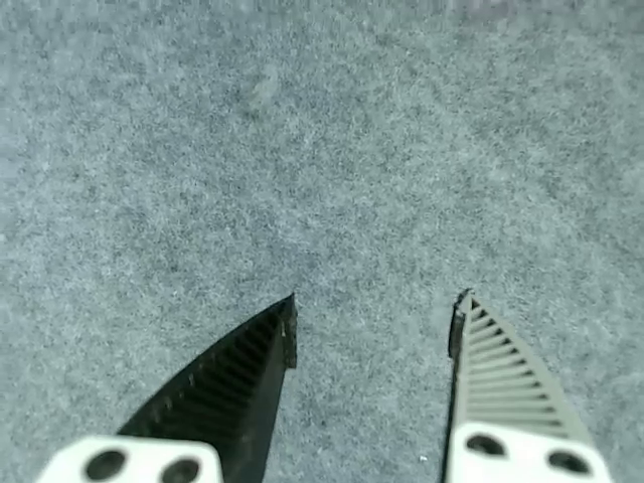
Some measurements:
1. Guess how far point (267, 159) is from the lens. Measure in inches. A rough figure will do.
roughly 8 inches
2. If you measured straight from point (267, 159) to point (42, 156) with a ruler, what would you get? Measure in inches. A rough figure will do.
roughly 4 inches
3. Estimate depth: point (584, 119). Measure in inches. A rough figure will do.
roughly 7 inches
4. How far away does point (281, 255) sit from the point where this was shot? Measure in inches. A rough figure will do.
roughly 8 inches
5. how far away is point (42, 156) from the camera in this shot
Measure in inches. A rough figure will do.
roughly 8 inches
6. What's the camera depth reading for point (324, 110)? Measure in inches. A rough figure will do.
roughly 8 inches
